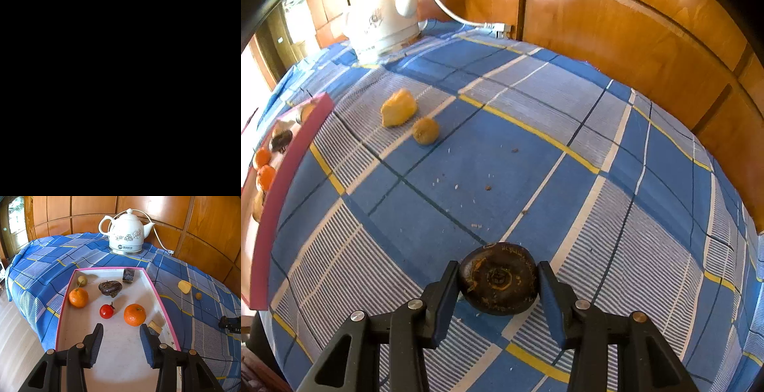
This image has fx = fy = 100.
Query: how far away is the spot at pixel column 138, row 325 from the white kettle at column 126, row 232
(Unit: millimeters) Leave out the unit.
Result: 328
Query: Okay, how far behind the spot at pixel column 138, row 325 does the spot at pixel column 104, row 271 sit, in millimeters? Leave out the unit.
Result: 97
Query: Give the depth of the white kettle at column 126, row 232 relative to the camera. (Unit: millimeters) Leave out the unit.
Result: 334
Query: I need to know: is the spot at pixel column 125, row 361 nearer the camera than the spot at pixel column 165, row 270 is? Reply YES or NO.
Result: YES
Query: Which is closest to the camera between the spot at pixel column 151, row 313 and the spot at pixel column 183, row 254?
Result: spot at pixel column 151, row 313
Query: How far from the camera would you say the spot at pixel column 193, row 338 is, in millimeters? Leave out the unit.
Result: 168
